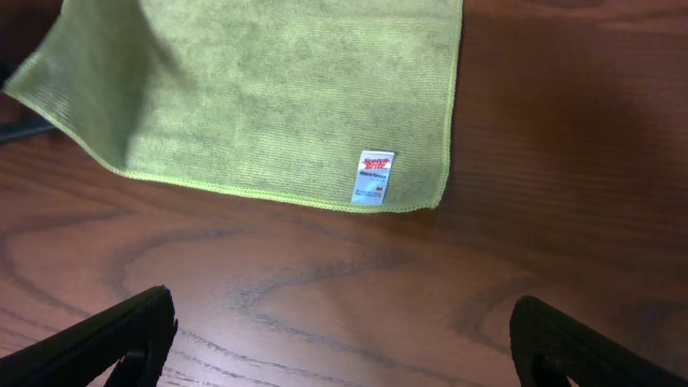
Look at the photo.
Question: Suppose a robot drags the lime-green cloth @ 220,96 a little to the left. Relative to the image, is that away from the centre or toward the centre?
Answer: away from the centre

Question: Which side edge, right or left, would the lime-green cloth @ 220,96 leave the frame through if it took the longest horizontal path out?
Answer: right

